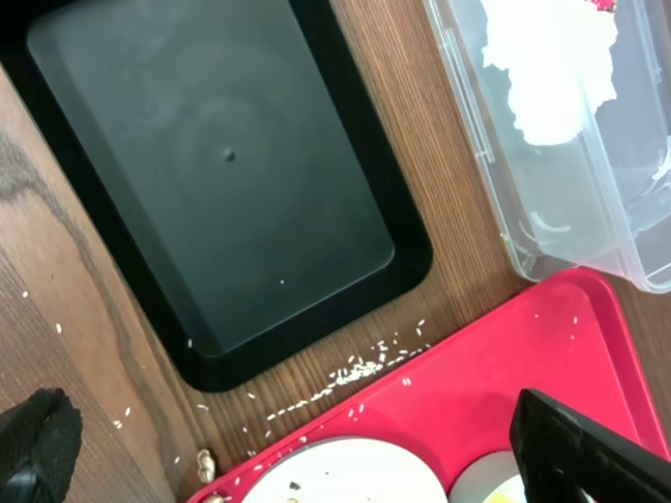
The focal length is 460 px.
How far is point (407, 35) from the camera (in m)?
0.33
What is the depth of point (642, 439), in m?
0.42
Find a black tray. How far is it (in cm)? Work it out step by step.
Position in the image: (197, 97)
Edge pixels: (86, 206), (351, 59)
Size in the image = sqrt((351 - 86)**2 + (206 - 59)**2) = 303 px
Real size ~ 20.6 cm
Depth = focal length * real size / size in the image = 460 * 20.6 / 303 = 31.3 cm
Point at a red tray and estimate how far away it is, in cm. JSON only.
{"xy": [551, 344], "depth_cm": 38.7}
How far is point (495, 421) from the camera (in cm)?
38.5
